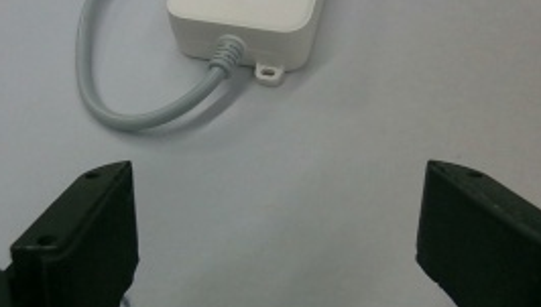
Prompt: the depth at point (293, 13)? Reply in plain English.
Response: The camera is separated from point (293, 13) by 0.204 m.

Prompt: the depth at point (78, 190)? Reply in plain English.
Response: The camera is separated from point (78, 190) by 0.083 m.

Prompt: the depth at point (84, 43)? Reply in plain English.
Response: The camera is separated from point (84, 43) by 0.232 m.

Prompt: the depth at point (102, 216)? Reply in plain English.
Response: The camera is separated from point (102, 216) by 0.078 m.

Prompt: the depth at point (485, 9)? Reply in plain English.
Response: The camera is separated from point (485, 9) by 0.242 m.

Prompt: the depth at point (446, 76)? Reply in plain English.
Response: The camera is separated from point (446, 76) by 0.220 m.

